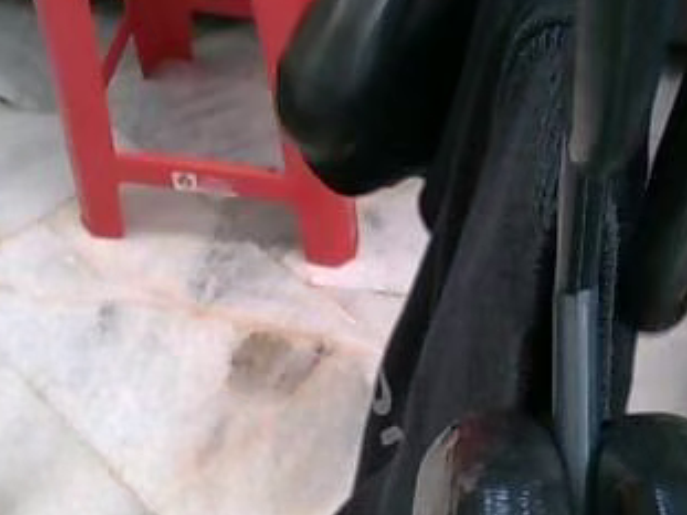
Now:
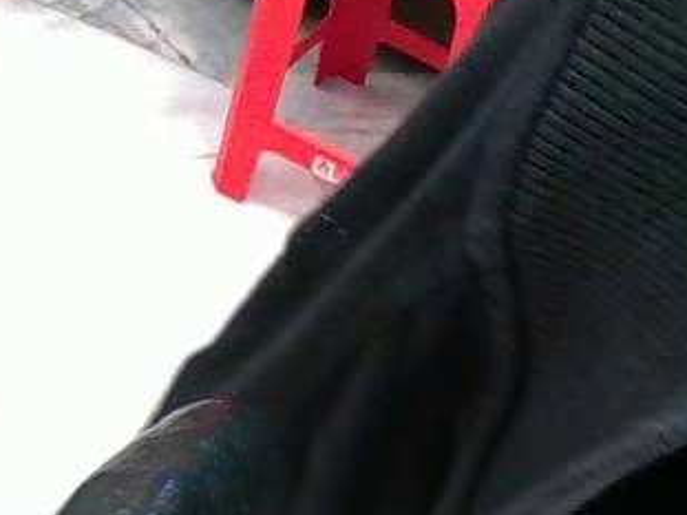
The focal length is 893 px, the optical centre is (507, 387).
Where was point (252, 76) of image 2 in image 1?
[76, 119]
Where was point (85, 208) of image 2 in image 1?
out of view
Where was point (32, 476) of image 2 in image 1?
out of view
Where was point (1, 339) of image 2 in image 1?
out of view
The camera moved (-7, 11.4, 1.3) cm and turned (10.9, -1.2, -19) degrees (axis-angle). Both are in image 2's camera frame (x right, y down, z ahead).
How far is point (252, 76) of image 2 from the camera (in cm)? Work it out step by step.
In image 1: (76, 119)
Lens distortion: small
Without the rotation = (76, 119) rotated by (-10.9, 1.2, 19) degrees = (196, 181)
Disparity in y = 181 - 76 = 105 px
Pixels from centre = 181 - 387 = -206 px
Depth = (focal length · move down - pixels from centre · move ahead) / disparity = (893 · 11.4 - (-206) · 1.3) / 105 = (10180.2 - (-267.8)) / 105 = 10448 / 105 = 99.5 cm
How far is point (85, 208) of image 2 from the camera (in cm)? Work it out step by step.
In image 1: out of view, so can't triangulate
Depth by eye ≈ 100.8 cm
